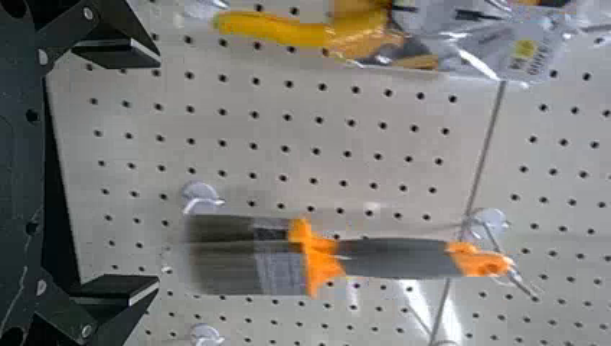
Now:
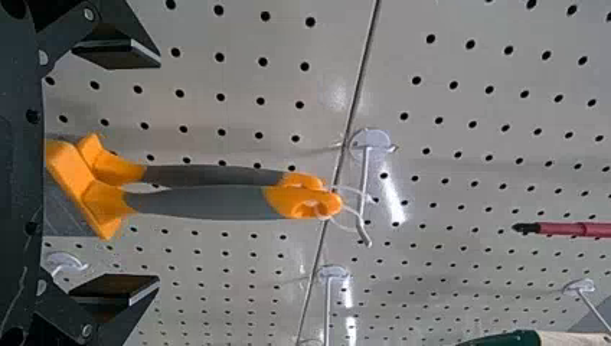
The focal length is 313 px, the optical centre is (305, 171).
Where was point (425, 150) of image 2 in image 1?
[533, 225]
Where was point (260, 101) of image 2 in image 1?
[402, 188]
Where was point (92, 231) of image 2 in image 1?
[304, 288]
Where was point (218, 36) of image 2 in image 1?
[379, 143]
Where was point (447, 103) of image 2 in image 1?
[549, 186]
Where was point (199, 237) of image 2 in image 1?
[332, 309]
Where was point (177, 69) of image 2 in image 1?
[346, 166]
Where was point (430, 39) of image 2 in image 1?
[531, 140]
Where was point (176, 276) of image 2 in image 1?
out of view
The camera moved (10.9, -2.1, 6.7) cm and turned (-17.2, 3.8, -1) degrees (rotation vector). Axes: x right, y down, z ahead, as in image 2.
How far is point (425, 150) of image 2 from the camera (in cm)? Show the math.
In image 1: (533, 225)
Lens distortion: small
Without the rotation = (533, 225) rotated by (17.2, -3.8, 1) degrees = (501, 134)
Disparity in x = 501 - 425 = 76 px
Pixels from centre = 501 - 305 = 196 px
Depth = (focal length * move right - pixels from centre * move ahead) / disparity = (313 * 10.9 - 196 * 6.7) / 76 = (3411.7 - 1313.2) / 76 = 2098.5 / 76 = 27.6 cm
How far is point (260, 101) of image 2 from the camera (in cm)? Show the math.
In image 1: (402, 188)
Lens distortion: small
Without the rotation = (402, 188) rotated by (17.2, -3.8, 1) degrees = (382, 95)
Disparity in x = 382 - 260 = 122 px
Pixels from centre = 382 - 305 = 77 px
Depth = (focal length * move right - pixels from centre * move ahead) / disparity = (313 * 10.9 - 77 * 6.7) / 122 = (3411.7 - 515.9) / 122 = 2895.8 / 122 = 23.7 cm
